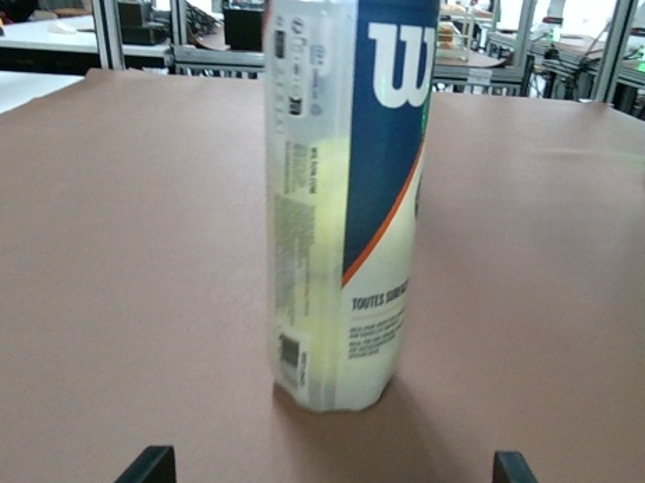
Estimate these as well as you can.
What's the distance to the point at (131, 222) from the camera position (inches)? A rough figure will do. I'd estimate 20 in.
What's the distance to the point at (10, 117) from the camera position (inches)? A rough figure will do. I'd estimate 34 in.
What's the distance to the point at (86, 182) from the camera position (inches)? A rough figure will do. I'd estimate 24 in.
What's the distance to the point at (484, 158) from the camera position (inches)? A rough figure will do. I'd estimate 31 in.
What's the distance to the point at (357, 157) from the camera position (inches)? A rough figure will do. I'd estimate 9 in.
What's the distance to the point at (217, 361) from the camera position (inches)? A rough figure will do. I'd estimate 13 in.
